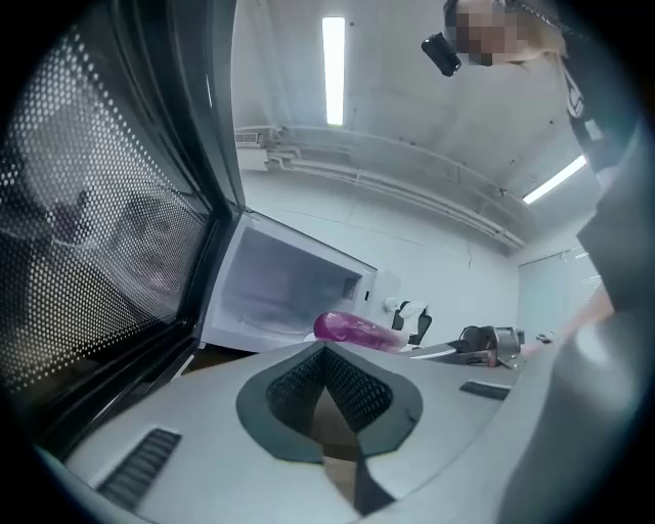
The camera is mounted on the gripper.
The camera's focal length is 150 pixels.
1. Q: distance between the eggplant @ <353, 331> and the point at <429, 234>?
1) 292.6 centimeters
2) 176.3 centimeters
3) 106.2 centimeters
1
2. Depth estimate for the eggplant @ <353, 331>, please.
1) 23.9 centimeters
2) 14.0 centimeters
2
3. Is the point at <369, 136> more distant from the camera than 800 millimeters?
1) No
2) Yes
2
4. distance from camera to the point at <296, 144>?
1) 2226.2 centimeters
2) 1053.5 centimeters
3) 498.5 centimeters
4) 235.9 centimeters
4
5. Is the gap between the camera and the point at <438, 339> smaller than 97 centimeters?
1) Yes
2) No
2
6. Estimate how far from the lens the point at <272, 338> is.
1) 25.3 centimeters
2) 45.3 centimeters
1
